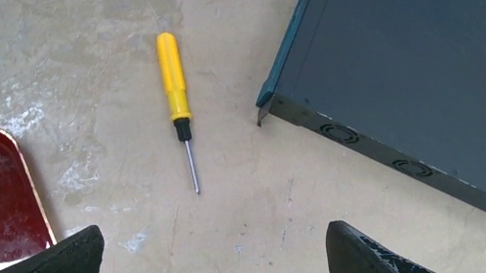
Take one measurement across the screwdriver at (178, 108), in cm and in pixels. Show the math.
Actual span ≈ 14.6 cm
Edges: (163, 33), (197, 194)
Span in the image = sqrt((197 - 163)^2 + (194 - 33)^2) = 165 px
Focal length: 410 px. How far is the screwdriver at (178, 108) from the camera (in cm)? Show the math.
Depth = focal length * actual span / span in the image = 410 * 14.6 / 165 = 36.3 cm
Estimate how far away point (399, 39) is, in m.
0.388
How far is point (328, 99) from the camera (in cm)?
35.9
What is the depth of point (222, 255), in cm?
35.8
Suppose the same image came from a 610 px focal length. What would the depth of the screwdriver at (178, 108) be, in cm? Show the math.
Depth = focal length * actual span / span in the image = 610 * 14.6 / 165 = 54.0 cm
